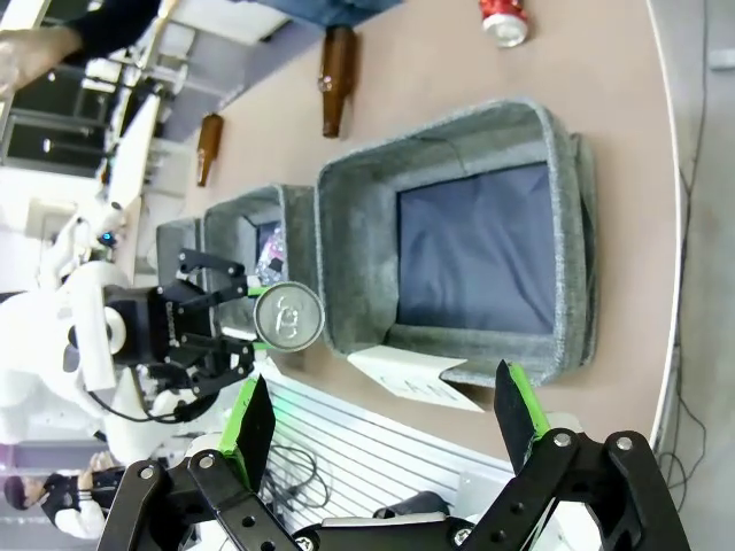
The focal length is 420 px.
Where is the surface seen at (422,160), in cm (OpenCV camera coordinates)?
(5.8, -13.5, 43.8)

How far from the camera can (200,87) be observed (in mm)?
3441

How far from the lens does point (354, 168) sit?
18.51 inches

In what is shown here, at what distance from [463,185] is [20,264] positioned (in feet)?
19.331

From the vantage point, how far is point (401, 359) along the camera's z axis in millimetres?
406

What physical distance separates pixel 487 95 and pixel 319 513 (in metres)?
0.867

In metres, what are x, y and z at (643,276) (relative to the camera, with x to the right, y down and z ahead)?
(0.232, -0.007, 0.299)

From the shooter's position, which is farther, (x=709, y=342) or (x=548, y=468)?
(x=709, y=342)

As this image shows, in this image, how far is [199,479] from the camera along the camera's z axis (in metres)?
0.093

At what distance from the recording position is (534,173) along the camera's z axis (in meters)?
0.375

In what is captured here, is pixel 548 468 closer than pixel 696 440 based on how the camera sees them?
Yes

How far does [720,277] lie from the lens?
0.307m

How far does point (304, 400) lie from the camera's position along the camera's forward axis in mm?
881

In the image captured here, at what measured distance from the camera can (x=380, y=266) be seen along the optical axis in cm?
51.3

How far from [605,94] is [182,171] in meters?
2.330

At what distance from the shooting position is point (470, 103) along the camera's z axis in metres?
0.441

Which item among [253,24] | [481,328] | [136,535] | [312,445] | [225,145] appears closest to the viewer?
[136,535]

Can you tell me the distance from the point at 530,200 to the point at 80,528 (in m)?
2.341

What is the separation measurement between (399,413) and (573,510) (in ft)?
0.866

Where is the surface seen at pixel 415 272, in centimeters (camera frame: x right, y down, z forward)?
(5.5, -1.3, 49.1)

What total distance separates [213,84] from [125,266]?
6.981 feet

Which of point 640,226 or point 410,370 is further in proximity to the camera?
point 410,370

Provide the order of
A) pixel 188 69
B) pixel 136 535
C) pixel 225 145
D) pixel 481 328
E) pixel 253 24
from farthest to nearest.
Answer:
pixel 188 69 → pixel 253 24 → pixel 225 145 → pixel 481 328 → pixel 136 535
